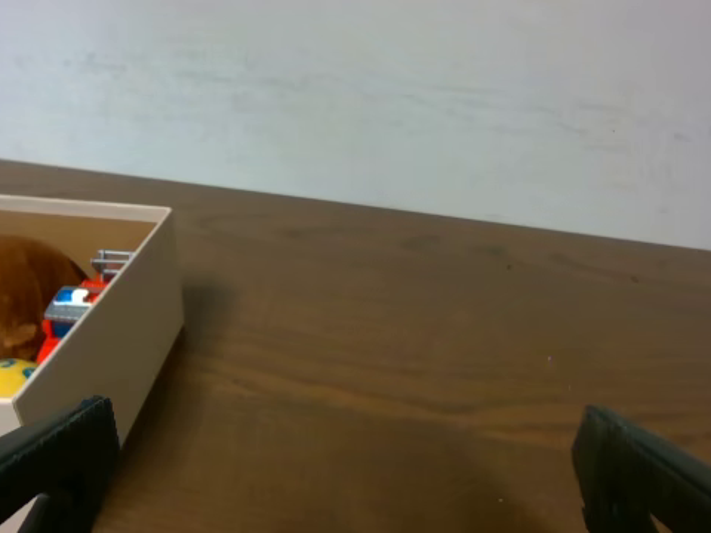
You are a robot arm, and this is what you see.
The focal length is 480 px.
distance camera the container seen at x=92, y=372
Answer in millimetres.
231

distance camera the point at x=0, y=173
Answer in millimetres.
603

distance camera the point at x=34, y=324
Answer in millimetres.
279

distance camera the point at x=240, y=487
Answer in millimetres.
266

